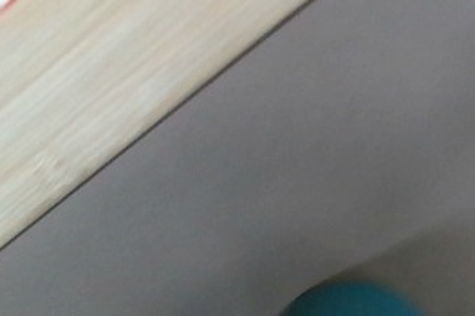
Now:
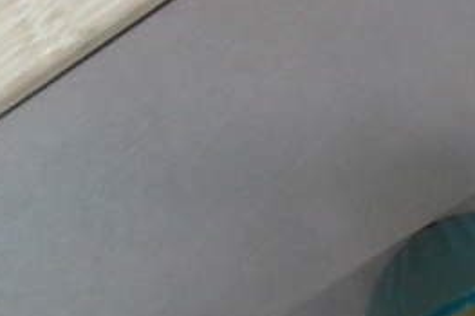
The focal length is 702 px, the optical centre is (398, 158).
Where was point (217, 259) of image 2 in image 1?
[188, 308]
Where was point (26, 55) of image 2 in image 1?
[43, 189]
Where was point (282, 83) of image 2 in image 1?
[219, 188]
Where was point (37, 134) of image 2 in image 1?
[55, 235]
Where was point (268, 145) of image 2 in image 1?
[214, 230]
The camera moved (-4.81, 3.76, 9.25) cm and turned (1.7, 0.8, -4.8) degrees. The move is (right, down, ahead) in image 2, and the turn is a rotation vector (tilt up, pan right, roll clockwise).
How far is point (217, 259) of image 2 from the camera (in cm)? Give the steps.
Same point in image 1: (188, 308)
Lens distortion: small
With the camera's turn undone = (188, 308) rotated by (-1.7, -0.8, 4.8) degrees = (163, 312)
Parallax in x = 163 − 217 = -54 px
Pixels from centre = 163 − 398 = -235 px
Depth = (focal length × move right − pixels from centre × move ahead) / parallax = (702 × (-4.81) − (-235) × 9.25) / (-54) = (-3376.62 − (-2173.75)) / (-54) = -1202.87 / (-54) = 22.3 cm
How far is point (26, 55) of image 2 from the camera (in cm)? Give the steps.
Same point in image 1: (43, 189)
Lens distortion: small
With the camera's turn undone = (43, 189) rotated by (-1.7, -0.8, 4.8) degrees = (28, 180)
Parallax in y = 180 − 55 = 125 px
Pixels from centre = 180 − 158 = 22 px
Depth = (focal length × move down − pixels from centre × move ahead) / parallax = (702 × 3.76 − 22 × 9.25) / 125 = (2639.52 − 203.5) / 125 = 2436.02 / 125 = 19.5 cm
